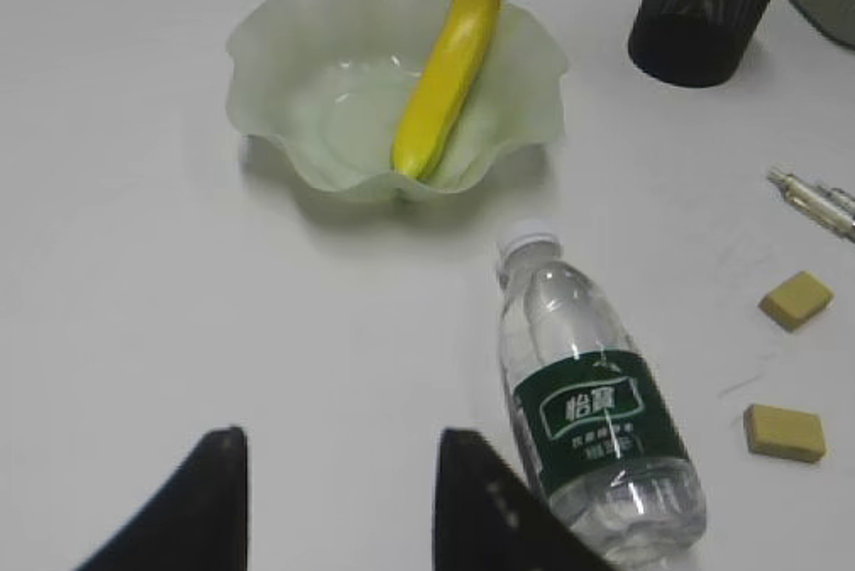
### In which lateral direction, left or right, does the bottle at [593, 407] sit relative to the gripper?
Right.

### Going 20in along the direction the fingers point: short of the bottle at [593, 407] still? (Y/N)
N.

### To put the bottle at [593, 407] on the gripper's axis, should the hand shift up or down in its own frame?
Down.

